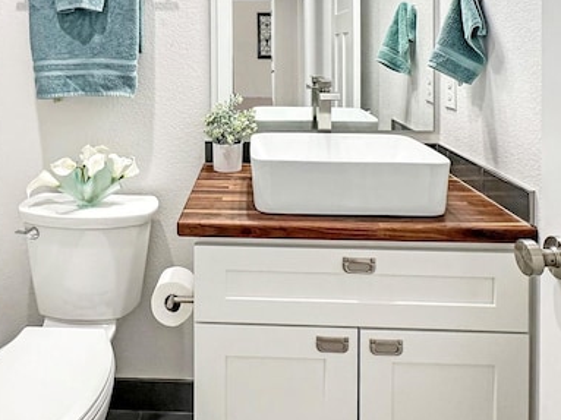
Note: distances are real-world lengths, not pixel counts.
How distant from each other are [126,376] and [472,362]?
4.31ft

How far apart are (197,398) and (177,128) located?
1023 mm

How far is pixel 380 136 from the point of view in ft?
7.49

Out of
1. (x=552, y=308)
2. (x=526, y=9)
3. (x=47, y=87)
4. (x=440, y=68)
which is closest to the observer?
(x=552, y=308)

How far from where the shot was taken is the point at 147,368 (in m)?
2.55

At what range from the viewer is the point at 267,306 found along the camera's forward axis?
5.44ft

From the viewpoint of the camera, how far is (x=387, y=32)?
7.79 ft

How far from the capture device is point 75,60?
2.27 meters

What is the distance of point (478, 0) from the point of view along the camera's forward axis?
74.8 inches

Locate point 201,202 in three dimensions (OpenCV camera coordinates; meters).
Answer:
(-0.19, -0.02, 1.85)

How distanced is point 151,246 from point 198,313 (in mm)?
861

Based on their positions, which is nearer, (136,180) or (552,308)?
(552,308)

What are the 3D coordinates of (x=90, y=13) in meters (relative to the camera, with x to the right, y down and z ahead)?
(-0.58, -0.59, 2.26)

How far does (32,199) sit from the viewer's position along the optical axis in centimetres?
225

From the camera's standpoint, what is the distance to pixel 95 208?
2.23 metres

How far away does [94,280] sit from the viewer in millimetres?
2192

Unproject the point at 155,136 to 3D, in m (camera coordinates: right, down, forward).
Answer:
(-0.40, -0.24, 2.43)

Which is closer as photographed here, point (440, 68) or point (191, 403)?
point (440, 68)

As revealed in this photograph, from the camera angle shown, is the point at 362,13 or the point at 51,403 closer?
the point at 51,403

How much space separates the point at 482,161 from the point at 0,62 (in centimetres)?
151

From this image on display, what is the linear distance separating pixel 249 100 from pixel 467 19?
80cm

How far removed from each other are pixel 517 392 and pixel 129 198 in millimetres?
1287

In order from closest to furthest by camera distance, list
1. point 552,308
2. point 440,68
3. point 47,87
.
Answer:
1. point 552,308
2. point 440,68
3. point 47,87
